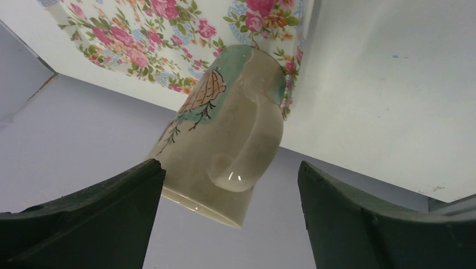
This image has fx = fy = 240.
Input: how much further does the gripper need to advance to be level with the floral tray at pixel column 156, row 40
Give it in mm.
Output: 163
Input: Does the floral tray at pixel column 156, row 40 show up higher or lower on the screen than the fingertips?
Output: Higher.
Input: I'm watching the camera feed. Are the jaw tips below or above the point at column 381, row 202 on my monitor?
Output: Above.
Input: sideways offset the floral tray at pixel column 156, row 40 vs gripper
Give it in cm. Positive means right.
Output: -8.3
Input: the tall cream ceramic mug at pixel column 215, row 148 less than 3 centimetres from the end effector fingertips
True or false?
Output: True.
